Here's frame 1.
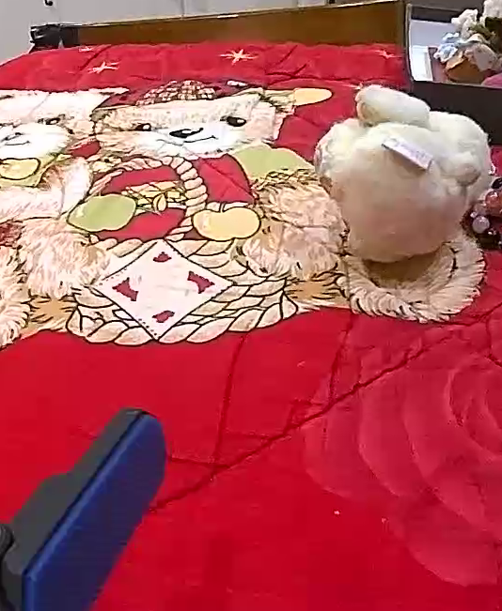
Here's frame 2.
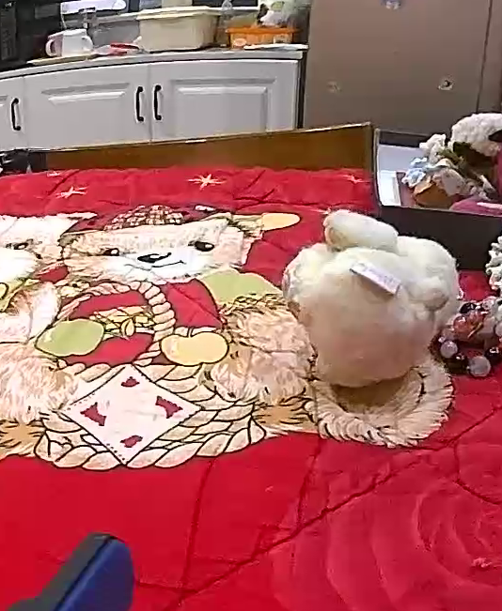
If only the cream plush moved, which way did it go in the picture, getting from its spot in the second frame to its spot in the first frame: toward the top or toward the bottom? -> toward the top
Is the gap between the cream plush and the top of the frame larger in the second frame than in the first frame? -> yes
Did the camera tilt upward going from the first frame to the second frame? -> yes
